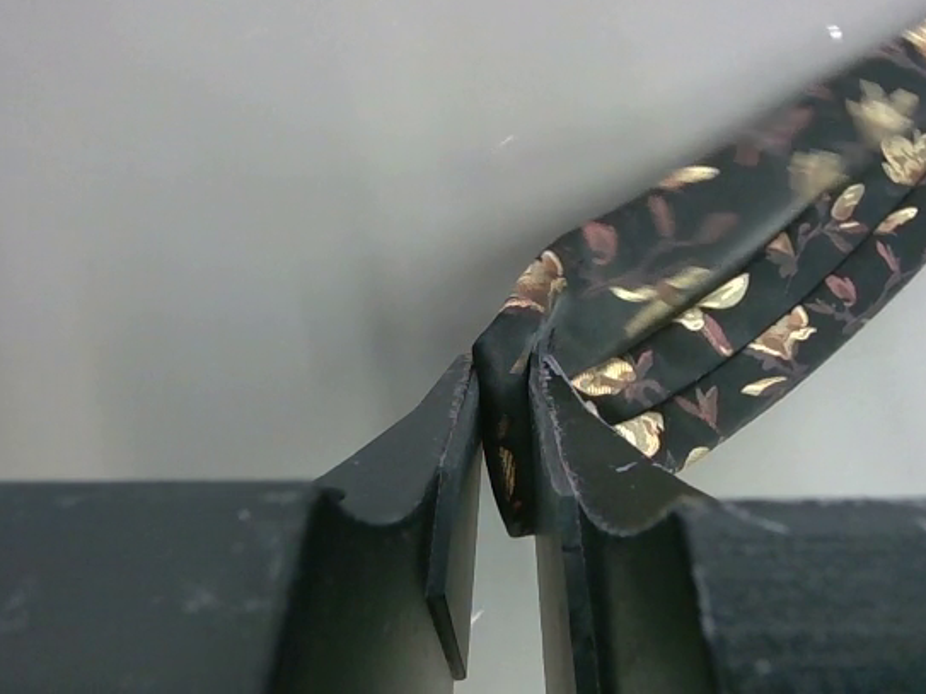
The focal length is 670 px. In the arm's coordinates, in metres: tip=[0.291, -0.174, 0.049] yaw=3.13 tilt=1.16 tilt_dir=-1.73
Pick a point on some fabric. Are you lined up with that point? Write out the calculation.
Fabric: at (686, 309)
Going straight down, the gripper lands at: (504, 371)
Gap right in the picture ≈ 0.061 m
Gap up in the picture ≈ 0.023 m
Picture right, in the arm's axes = (cos(yaw), sin(yaw)) = (cos(3.13), sin(3.13)) = (-1.000, 0.012)
Picture up, in the arm's axes = (-sin(yaw), cos(yaw)) = (-0.012, -1.000)
Move = gap right × picture right + gap up × picture up = 0.061 × (-1.000, 0.012) + 0.023 × (-0.012, -1.000) = (-0.061, -0.022) m
Goal = tip + move = (0.291, -0.174) + (-0.061, -0.022) = (0.230, -0.196) m
Distance to move = √((-0.061)² + (-0.022)²) = 0.065 m
Lined up (within 0.02 m)? 0.065 ≥ 0.02, so no
